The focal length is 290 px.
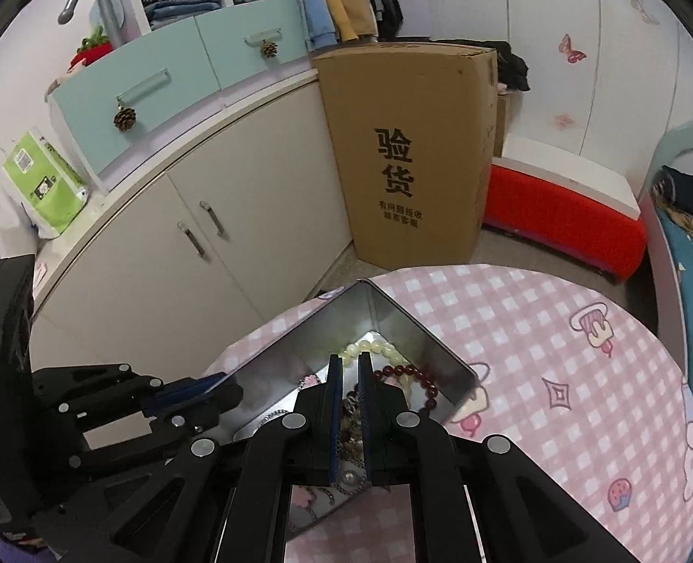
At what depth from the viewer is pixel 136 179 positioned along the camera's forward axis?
1.434 ft

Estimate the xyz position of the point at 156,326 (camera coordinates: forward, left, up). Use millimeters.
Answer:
(557, 436, -97)

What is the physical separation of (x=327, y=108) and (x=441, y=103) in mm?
345

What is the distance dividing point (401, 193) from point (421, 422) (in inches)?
33.57

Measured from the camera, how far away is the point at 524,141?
1.00 m

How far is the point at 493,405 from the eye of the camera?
6.71 inches

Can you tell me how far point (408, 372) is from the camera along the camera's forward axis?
0.624 feet

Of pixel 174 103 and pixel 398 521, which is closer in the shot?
pixel 398 521

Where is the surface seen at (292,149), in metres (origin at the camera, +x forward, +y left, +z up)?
(0.736, 0.149, 0.368)

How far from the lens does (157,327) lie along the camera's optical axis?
1.837ft

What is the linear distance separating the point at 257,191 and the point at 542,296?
67.4 centimetres

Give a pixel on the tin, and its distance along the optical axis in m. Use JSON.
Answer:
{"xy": [304, 349], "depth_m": 0.181}

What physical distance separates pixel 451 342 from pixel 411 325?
71 mm

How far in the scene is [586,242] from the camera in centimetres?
86.5

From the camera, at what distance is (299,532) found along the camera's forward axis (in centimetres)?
13.6

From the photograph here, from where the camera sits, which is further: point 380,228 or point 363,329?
point 380,228

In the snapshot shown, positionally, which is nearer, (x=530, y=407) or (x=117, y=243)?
(x=530, y=407)

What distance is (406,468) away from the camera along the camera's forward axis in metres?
0.06
